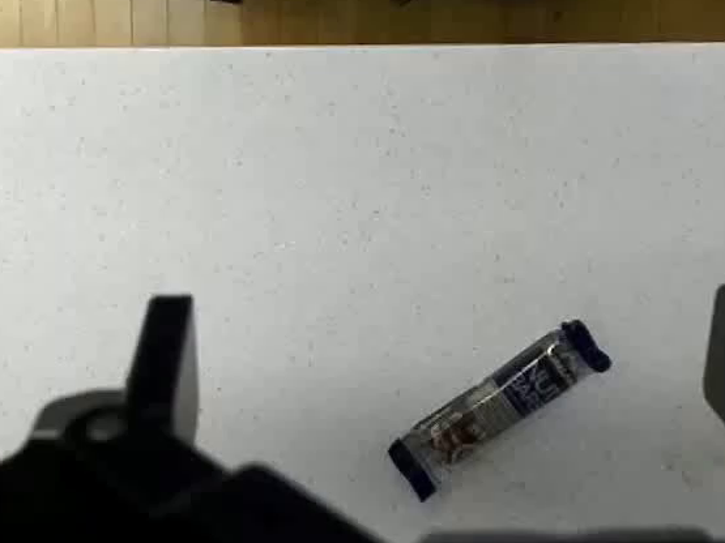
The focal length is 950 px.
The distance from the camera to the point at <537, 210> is 66.3 centimeters.
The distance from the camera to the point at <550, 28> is 153.5 centimeters.
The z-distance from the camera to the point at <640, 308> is 67.9 centimeters.
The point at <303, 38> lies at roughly 151.0 centimeters from the camera.
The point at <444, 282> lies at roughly 66.8 centimeters from the camera.
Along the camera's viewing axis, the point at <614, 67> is 64.8 centimeters out.
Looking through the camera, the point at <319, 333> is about 66.9 centimeters away.
